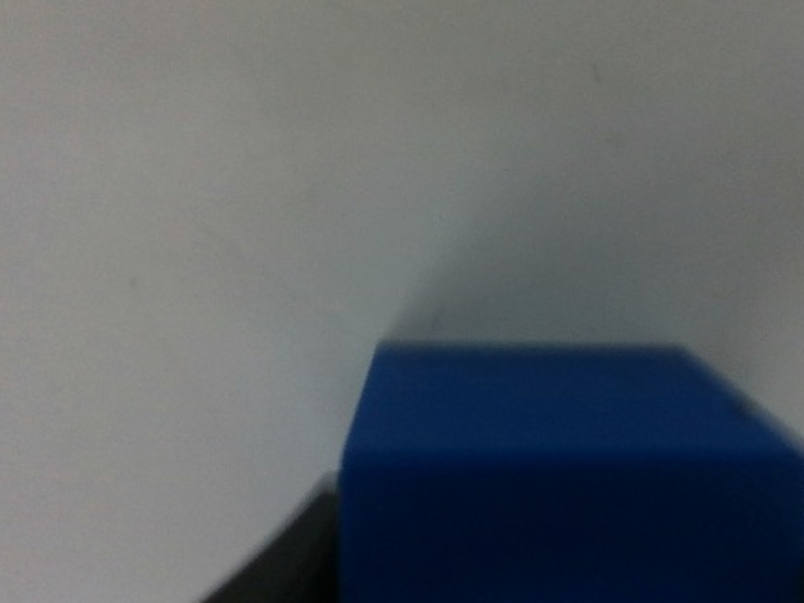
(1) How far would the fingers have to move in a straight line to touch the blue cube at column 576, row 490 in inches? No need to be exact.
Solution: 1 inch
